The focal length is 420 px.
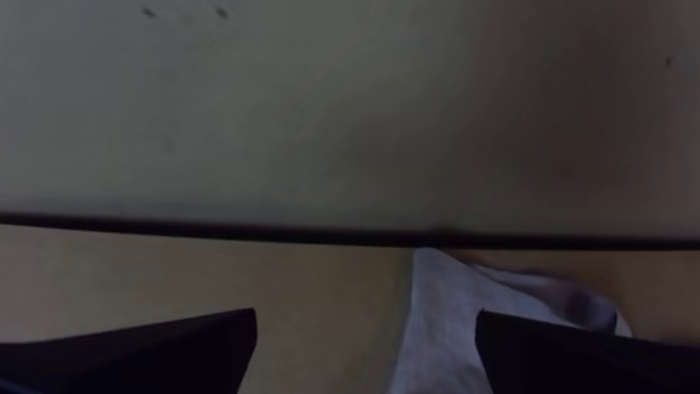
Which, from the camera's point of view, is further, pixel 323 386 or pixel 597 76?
pixel 323 386

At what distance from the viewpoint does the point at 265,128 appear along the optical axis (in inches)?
7.84

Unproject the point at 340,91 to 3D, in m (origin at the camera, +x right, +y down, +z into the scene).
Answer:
(-0.004, -0.046, 0.181)

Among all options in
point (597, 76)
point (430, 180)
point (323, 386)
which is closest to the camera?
point (597, 76)

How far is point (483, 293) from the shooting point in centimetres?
23.8

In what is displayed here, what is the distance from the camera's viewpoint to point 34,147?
0.201m

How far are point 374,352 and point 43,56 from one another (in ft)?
0.747

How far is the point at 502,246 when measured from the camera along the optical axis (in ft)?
0.902

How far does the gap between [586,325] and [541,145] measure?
12.3cm

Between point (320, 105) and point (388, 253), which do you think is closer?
point (320, 105)

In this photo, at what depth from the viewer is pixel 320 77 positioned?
175mm

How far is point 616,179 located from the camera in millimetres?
226

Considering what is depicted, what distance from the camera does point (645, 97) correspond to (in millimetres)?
172

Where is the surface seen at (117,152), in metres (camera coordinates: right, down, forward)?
(-0.131, -0.026, 0.210)

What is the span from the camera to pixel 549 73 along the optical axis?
168mm

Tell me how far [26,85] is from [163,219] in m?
0.130

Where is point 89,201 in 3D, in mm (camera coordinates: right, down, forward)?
(-177, 1, 247)

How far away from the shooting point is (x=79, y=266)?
22.1cm

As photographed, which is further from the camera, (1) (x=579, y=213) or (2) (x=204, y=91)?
(1) (x=579, y=213)

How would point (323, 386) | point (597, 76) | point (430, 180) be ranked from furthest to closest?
point (430, 180)
point (323, 386)
point (597, 76)

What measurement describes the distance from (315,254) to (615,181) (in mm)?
193

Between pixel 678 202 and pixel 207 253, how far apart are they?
330 millimetres

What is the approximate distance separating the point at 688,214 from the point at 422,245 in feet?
0.734
